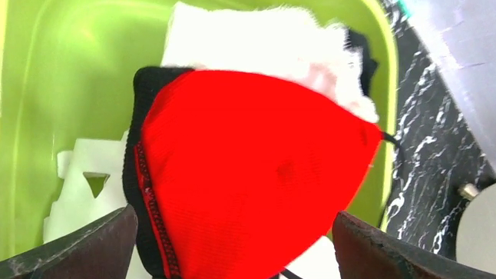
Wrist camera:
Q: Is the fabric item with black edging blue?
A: No, it's red.
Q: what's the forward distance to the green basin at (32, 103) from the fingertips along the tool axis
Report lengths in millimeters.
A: Estimated 76 mm.
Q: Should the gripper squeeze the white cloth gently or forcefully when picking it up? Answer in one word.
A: Gently
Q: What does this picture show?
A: A gripper's dark fingers are over a light green container holding a red fabric item with black edging and some white cloth, with a dark speckled surface beside it.
